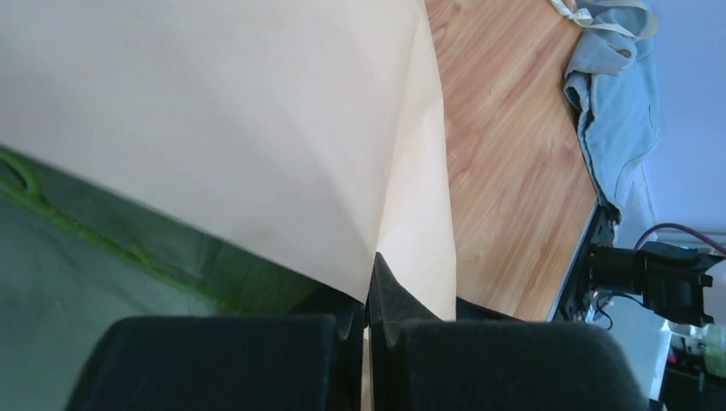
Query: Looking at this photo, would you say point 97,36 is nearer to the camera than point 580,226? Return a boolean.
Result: true
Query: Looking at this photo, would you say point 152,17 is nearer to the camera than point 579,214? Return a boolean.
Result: true
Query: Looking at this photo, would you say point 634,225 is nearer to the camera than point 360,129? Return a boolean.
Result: false
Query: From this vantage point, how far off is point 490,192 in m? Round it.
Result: 0.38 m
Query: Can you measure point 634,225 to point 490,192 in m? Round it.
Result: 0.50 m
